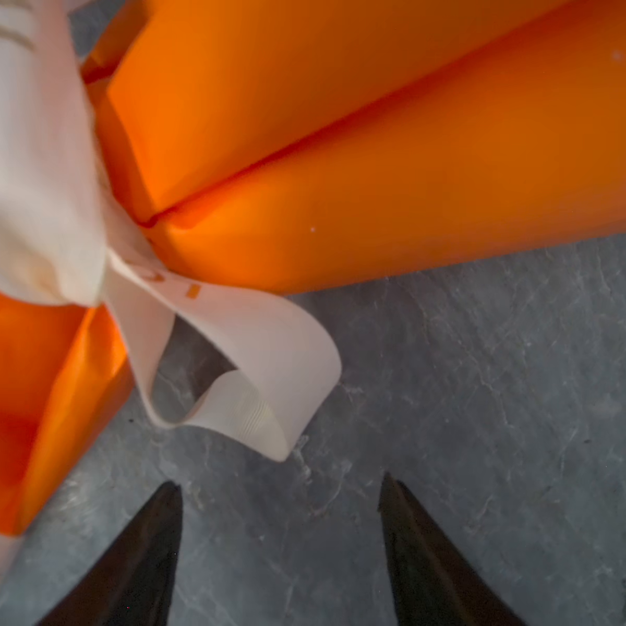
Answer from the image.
### What translation, sideways and vertical only, points the jaws at the cream printed ribbon at (26, 225)?
To center the cream printed ribbon at (26, 225) on the tool axis, the gripper moves 38 millimeters left and 73 millimeters up.

### the depth at the cream printed ribbon at (26, 225)?
The estimated depth of the cream printed ribbon at (26, 225) from the camera is 54 millimeters.

